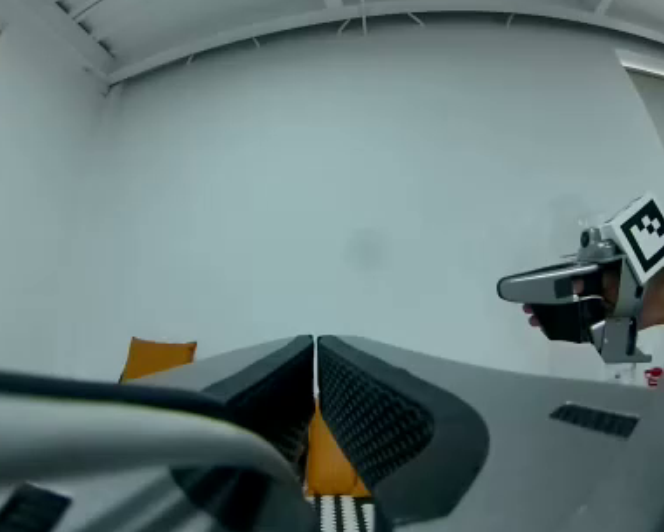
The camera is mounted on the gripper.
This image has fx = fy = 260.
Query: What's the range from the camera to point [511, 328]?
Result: 1.081 meters
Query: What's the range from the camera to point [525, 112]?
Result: 1.142 meters
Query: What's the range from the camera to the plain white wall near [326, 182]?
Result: 1.246 meters
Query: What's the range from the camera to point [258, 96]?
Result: 1.335 meters
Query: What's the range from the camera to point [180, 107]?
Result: 1.396 meters
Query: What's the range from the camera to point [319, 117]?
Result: 1.279 meters
